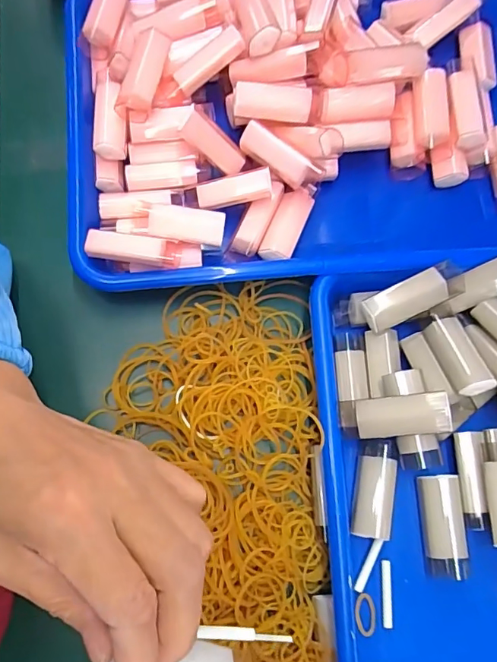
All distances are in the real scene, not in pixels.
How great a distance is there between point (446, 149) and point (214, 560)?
31.5cm

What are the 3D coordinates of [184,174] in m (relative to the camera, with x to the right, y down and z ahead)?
(-0.047, -0.107, 0.341)

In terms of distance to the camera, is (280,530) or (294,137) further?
(294,137)

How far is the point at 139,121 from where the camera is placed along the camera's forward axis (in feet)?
1.095

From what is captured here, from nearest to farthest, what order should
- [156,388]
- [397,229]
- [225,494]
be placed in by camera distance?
[225,494] < [156,388] < [397,229]

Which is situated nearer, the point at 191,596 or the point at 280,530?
the point at 191,596

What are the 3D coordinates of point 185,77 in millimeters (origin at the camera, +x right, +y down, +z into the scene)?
(-46, -169, 340)

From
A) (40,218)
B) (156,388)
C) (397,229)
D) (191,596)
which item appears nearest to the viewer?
(191,596)

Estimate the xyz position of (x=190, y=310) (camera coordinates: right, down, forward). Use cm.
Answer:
(-4.2, -1.2, 32.9)

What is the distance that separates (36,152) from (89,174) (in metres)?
0.057

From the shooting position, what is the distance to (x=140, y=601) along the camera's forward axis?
0.471ft

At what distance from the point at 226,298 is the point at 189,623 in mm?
220

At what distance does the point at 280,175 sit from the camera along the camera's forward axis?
34.1cm

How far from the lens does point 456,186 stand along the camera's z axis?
0.375 metres

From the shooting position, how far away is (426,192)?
378 millimetres

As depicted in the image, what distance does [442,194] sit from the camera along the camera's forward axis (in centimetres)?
37.7

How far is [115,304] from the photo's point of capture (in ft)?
1.110

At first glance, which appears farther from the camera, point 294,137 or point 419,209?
point 419,209

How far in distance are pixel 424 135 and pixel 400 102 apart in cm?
3.6

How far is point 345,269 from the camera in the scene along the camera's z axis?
32.2 centimetres

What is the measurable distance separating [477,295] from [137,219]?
229mm

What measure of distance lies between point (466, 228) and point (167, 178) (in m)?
0.221

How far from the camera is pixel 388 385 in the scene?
0.980 feet
